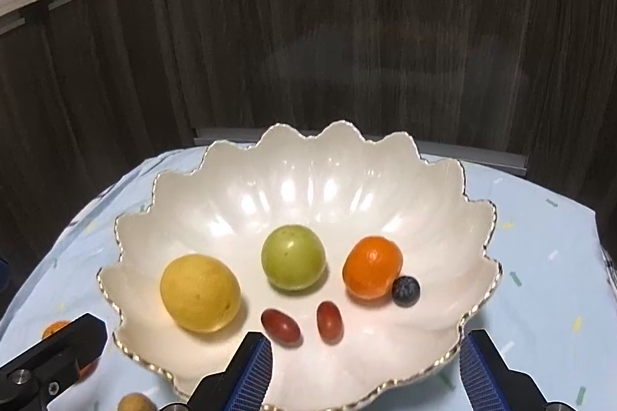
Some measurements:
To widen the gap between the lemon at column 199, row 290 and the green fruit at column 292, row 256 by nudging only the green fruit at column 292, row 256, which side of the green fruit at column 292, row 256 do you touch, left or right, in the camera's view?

left

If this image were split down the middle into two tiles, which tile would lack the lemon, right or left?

right

